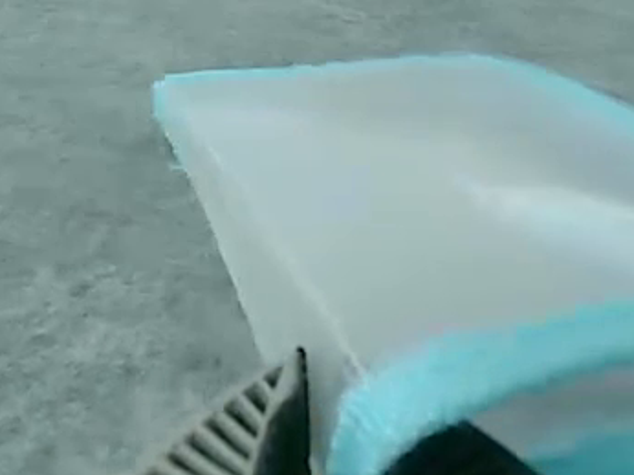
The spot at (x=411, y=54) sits 32.3 centimetres from the camera.
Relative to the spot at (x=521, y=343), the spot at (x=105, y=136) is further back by 19.7 centimetres.
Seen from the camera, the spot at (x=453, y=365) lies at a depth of 10.4 centimetres.
